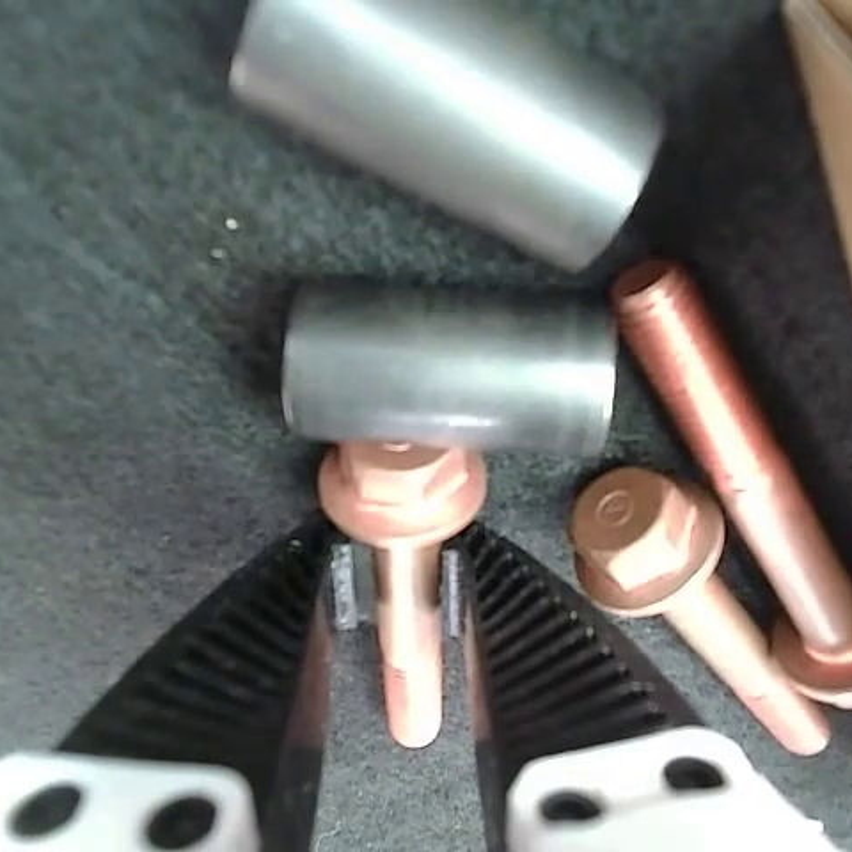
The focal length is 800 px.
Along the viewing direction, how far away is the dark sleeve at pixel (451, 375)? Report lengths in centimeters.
approximately 9.4 centimeters
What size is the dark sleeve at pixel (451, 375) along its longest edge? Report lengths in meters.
approximately 0.039 meters
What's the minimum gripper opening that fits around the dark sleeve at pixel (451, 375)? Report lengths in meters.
approximately 0.019 meters
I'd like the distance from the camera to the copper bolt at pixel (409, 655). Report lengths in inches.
approximately 5.0 inches
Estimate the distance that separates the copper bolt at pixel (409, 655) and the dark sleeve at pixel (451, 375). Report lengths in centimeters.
approximately 5.5 centimeters
